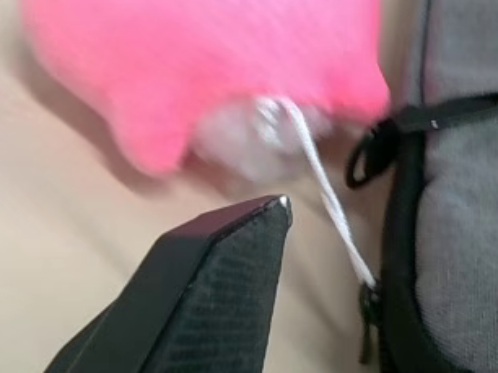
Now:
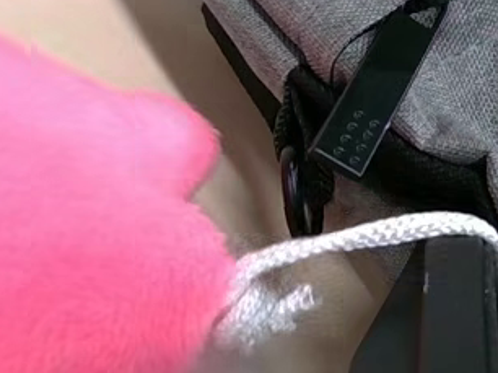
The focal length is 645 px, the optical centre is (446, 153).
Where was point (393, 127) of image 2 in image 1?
moved
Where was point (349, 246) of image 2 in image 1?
moved
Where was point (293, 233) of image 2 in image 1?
on the gripper
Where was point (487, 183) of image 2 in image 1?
moved
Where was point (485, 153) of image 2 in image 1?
moved
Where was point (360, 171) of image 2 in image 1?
moved
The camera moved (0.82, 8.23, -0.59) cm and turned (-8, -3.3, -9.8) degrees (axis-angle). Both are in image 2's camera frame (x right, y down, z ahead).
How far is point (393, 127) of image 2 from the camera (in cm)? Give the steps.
Match in image 1: it moved, so can't triangulate
Depth by eye ≈ 9.4 cm
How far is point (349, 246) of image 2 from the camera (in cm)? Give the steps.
Match in image 1: it moved, so can't triangulate
Depth by eye ≈ 8.4 cm
